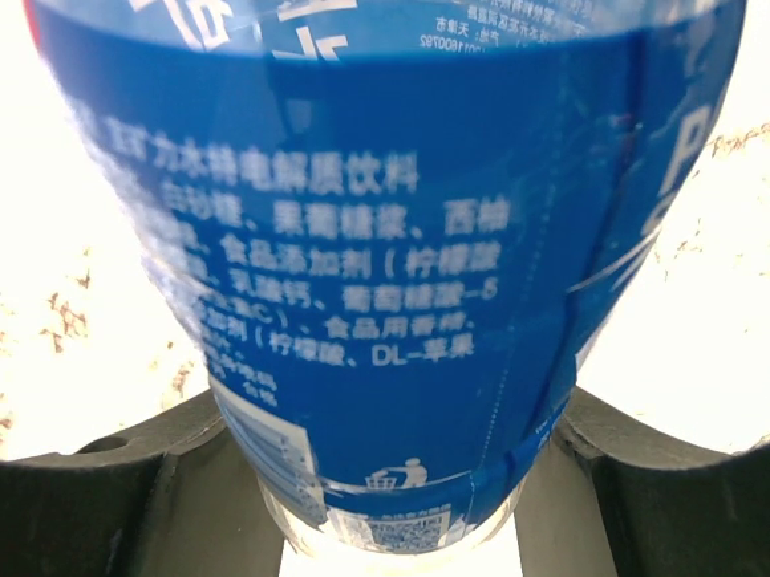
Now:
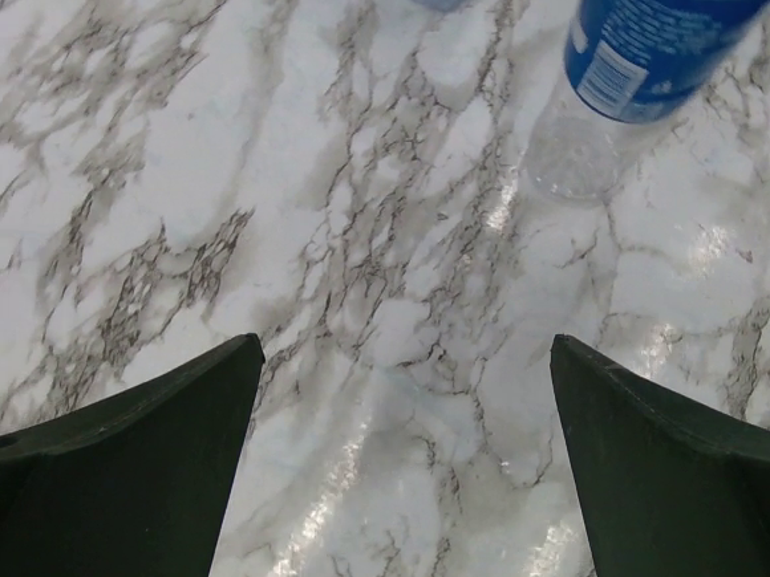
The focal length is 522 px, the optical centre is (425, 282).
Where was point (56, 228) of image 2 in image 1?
out of view
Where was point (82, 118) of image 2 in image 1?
out of view
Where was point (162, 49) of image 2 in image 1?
out of view
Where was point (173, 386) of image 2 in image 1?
on the gripper
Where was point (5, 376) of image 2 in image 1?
out of view
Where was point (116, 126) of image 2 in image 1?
out of view
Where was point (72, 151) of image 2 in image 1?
out of view
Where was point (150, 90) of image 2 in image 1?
out of view
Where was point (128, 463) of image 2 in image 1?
on the gripper
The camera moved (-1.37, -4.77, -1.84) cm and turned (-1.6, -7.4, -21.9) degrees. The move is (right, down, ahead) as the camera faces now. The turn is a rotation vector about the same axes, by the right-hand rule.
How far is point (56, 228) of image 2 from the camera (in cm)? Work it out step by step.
In image 1: out of view, so can't triangulate
Depth ≈ 32.5 cm
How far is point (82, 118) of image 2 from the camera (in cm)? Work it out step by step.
In image 1: out of view, so can't triangulate
Depth ≈ 34.4 cm
